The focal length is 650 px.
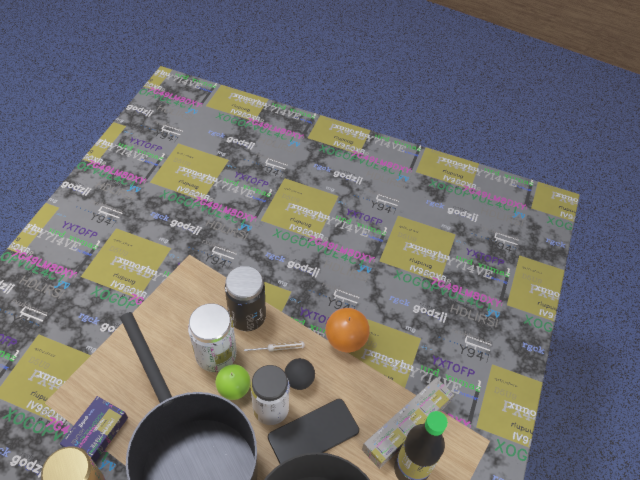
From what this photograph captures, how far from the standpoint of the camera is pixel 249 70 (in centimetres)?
282.5

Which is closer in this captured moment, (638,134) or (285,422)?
(285,422)

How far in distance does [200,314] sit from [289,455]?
0.29 metres

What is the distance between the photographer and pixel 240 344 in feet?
4.06

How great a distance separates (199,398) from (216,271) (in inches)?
12.87

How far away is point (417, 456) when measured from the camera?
98.4 cm

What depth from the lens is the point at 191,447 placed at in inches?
43.89

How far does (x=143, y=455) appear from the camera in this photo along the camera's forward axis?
1.07 m

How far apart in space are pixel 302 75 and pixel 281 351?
1.84m

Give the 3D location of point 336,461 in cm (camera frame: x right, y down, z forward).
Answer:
(2.6, 34.9, 102.0)

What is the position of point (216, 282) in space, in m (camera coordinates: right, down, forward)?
(-0.210, 0.086, 1.316)

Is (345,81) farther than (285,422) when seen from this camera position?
Yes

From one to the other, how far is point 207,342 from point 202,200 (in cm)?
43.1

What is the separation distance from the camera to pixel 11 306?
1.26 meters

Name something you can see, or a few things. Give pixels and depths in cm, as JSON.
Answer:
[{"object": "bottle", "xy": [422, 448], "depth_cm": 97.1}, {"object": "phone", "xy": [314, 431], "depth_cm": 113.7}]

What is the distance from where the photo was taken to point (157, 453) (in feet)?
3.63

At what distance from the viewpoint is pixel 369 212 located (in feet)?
4.73

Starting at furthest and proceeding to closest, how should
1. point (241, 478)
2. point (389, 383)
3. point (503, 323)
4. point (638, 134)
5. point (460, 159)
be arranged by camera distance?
1. point (638, 134)
2. point (460, 159)
3. point (503, 323)
4. point (389, 383)
5. point (241, 478)
